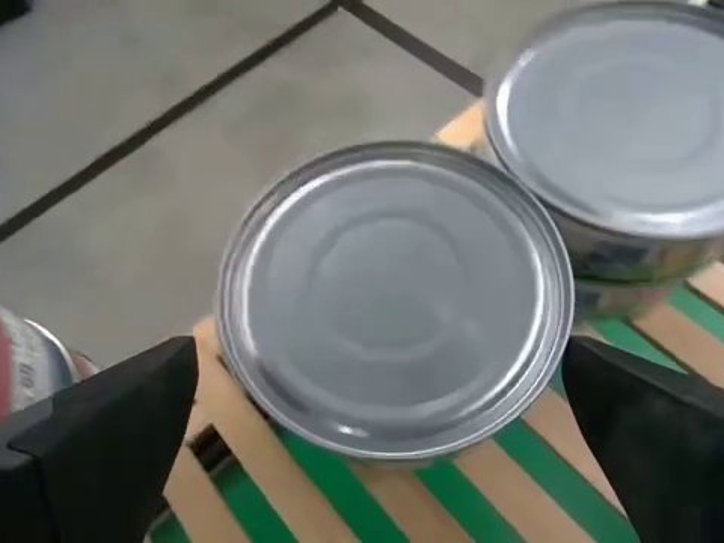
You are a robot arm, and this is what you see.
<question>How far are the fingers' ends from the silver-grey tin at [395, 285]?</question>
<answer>That's about 20 millimeters.</answer>
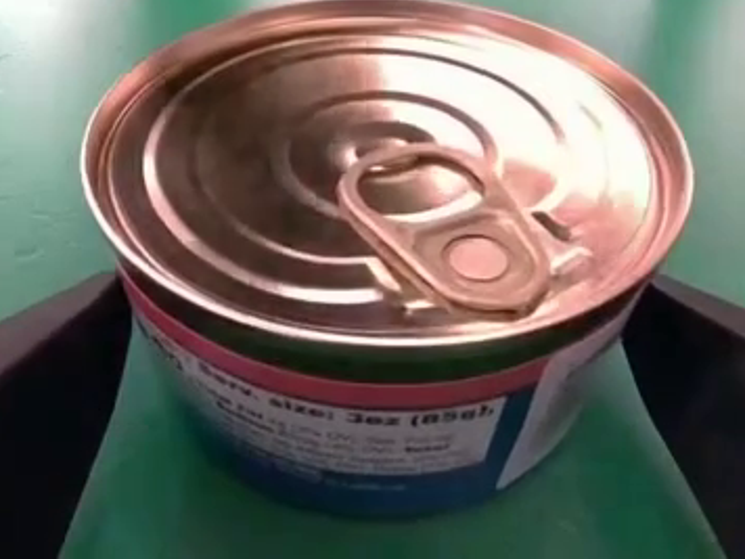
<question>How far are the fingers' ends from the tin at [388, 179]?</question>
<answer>That's about 30 millimeters.</answer>
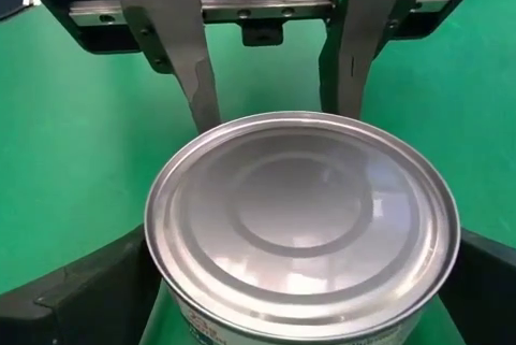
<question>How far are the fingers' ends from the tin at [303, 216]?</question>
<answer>That's about 19 millimeters.</answer>
